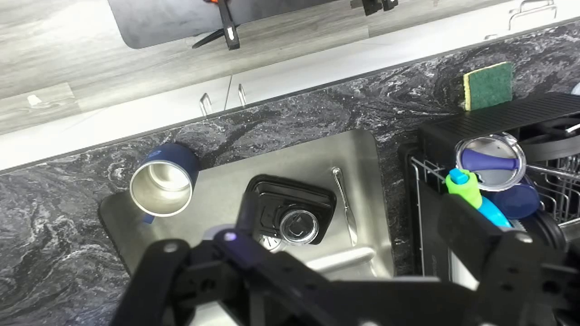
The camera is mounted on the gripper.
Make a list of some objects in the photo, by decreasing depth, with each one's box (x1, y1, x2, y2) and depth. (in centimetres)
1. stainless steel sink: [102, 130, 394, 280]; 75.8 cm
2. black plastic container: [246, 175, 336, 244]; 73.6 cm
3. green yellow sponge: [464, 62, 513, 111]; 58.1 cm
4. blue metal mug: [129, 144, 200, 223]; 56.5 cm
5. black dish rack: [398, 93, 580, 280]; 53.9 cm
6. dark blue cup: [486, 176, 540, 219]; 51.5 cm

